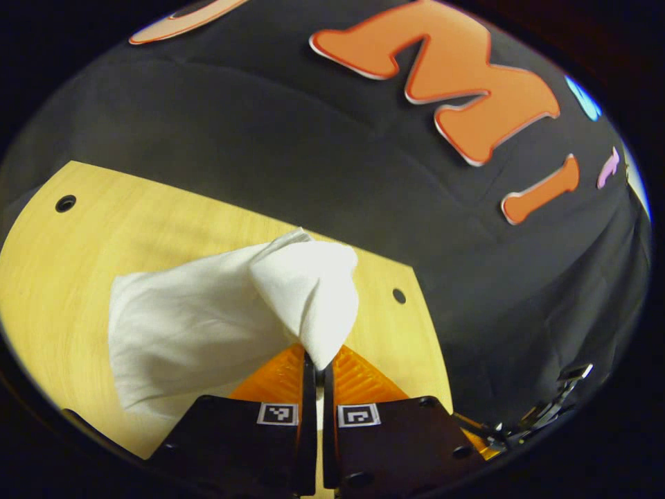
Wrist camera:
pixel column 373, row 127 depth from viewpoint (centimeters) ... 30
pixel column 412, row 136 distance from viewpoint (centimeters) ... 31
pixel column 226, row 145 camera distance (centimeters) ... 34
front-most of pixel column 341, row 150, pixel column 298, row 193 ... pixel column 341, row 150
